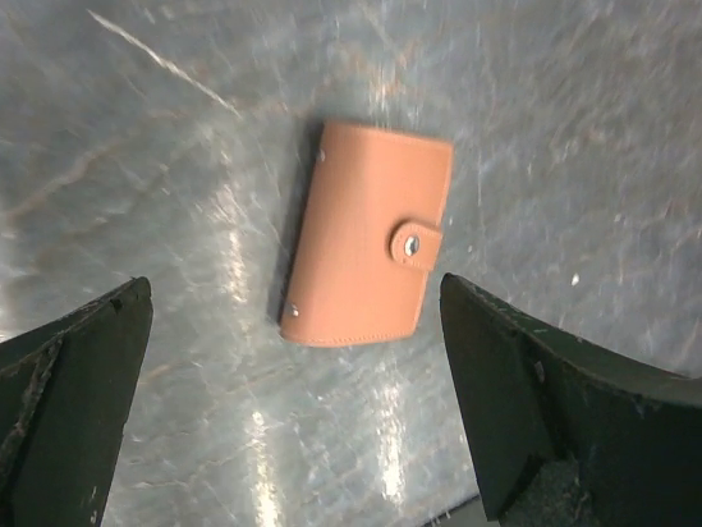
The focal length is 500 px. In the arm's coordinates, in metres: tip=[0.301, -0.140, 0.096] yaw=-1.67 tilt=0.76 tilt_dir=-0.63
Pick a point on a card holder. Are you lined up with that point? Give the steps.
Card holder: pixel (367, 248)
Spot straight below the gripper: (212, 226)
Gap right in the image: about 0.069 m
Gap up in the image: about -0.013 m
Image right, in the arm's axes = (cos(yaw), sin(yaw)) = (cos(-1.67), sin(-1.67)) = (-0.099, -0.995)
Image up, in the arm's axes = (-sin(yaw), cos(yaw)) = (0.995, -0.099)
Move = gap right * image right + gap up * image up = 0.069 * (-0.099, -0.995) + (-0.013) * (0.995, -0.099) = (-0.020, -0.067) m
Target = tip + move = (0.301, -0.140) + (-0.020, -0.067) = (0.281, -0.207) m
Length of the move = sqrt((-0.020)^2 + (-0.067)^2) = 0.070 m
Lined up (within 0.02 m)? 0.070 >= 0.02, so no
